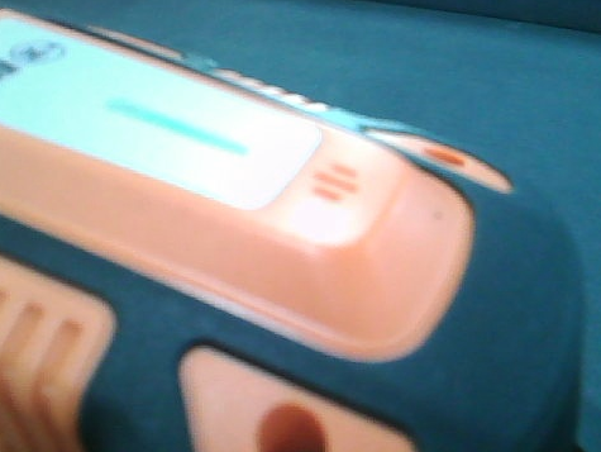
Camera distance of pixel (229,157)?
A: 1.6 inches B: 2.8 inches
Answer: B
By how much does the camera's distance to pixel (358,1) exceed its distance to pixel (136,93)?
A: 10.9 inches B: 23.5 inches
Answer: B
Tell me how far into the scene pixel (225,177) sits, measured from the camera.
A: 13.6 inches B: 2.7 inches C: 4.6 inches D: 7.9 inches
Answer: B
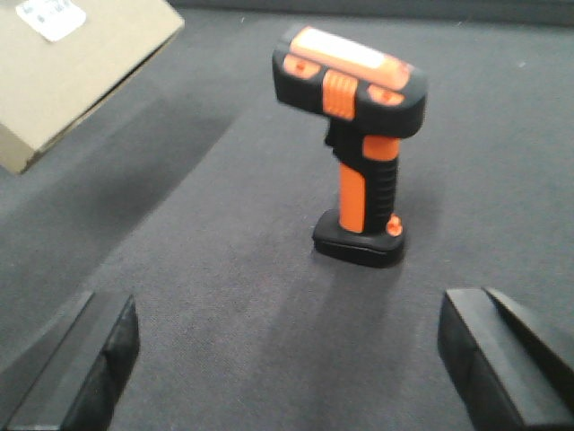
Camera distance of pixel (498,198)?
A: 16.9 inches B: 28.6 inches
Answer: A
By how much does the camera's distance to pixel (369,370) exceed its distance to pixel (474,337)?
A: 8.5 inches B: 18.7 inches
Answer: A
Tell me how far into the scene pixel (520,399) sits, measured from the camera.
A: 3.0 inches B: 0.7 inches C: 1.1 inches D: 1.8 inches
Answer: A
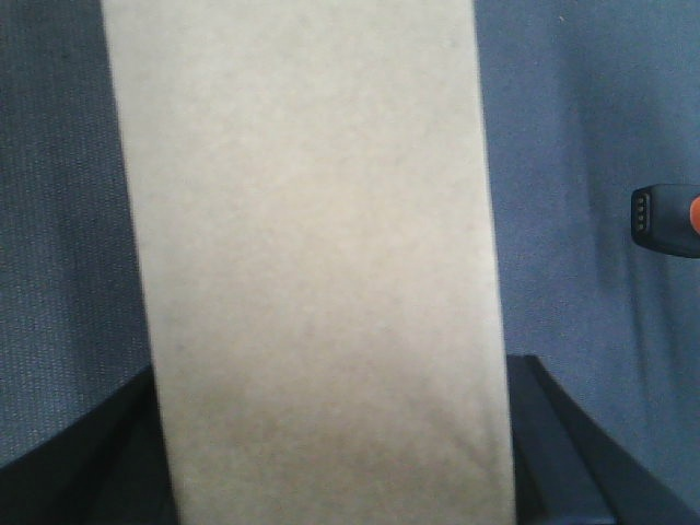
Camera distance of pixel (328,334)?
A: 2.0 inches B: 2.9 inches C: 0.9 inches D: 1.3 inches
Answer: B
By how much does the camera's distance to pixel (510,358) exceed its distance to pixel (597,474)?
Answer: 1.1 inches
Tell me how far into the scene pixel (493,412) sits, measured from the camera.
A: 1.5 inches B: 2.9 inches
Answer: B
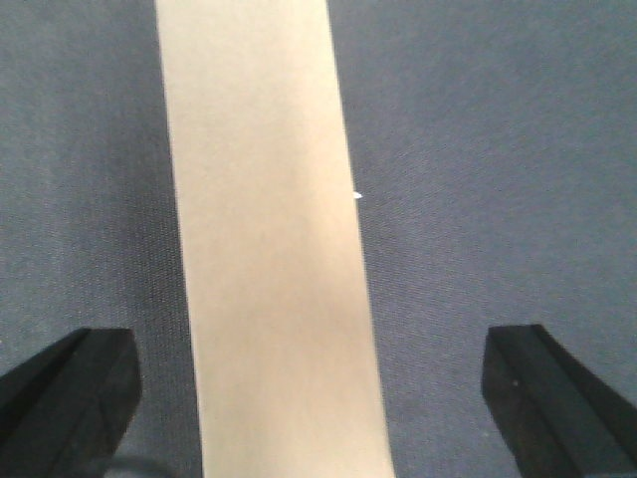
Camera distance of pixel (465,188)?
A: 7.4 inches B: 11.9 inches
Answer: B
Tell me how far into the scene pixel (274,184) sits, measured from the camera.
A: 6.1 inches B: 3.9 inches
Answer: A
